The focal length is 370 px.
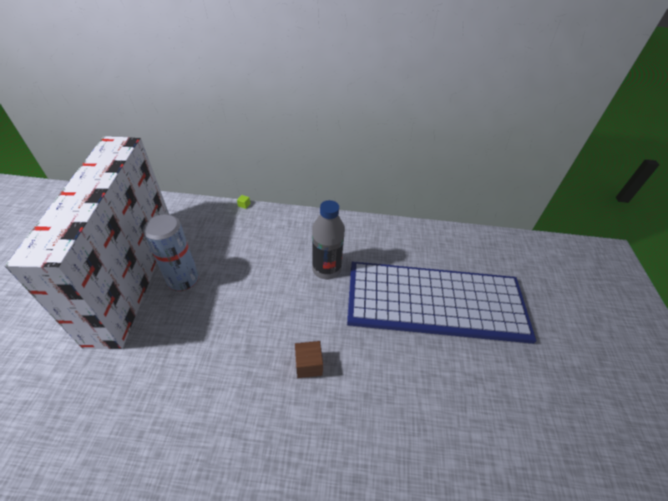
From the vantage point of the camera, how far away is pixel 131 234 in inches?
22.89

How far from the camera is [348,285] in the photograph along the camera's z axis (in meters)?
0.664

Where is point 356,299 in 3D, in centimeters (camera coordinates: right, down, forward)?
(3.7, 8.1, 62.3)

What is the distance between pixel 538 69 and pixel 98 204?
3.057 ft

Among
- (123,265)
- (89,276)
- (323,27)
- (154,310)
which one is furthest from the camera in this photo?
(323,27)

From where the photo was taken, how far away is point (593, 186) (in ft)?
6.678

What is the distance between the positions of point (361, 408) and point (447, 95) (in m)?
0.766

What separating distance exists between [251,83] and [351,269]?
1.941 feet

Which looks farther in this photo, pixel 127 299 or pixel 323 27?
pixel 323 27

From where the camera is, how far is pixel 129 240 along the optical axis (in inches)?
22.60

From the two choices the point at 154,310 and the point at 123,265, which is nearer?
the point at 123,265

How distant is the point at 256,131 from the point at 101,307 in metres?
0.694

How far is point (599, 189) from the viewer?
6.620 feet

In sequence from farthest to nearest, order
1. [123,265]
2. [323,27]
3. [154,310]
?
[323,27], [154,310], [123,265]

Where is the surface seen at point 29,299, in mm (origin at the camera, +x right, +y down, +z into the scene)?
(-500, 80, 614)

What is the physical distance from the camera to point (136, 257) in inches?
23.59

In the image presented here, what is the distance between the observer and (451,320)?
0.604m

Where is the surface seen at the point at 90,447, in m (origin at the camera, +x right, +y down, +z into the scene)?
(-0.308, 0.249, 0.472)

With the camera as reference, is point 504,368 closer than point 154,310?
Yes

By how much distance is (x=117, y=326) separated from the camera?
0.547 metres

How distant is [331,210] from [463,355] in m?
0.305

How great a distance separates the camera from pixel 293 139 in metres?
1.062

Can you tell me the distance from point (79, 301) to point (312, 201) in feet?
2.703
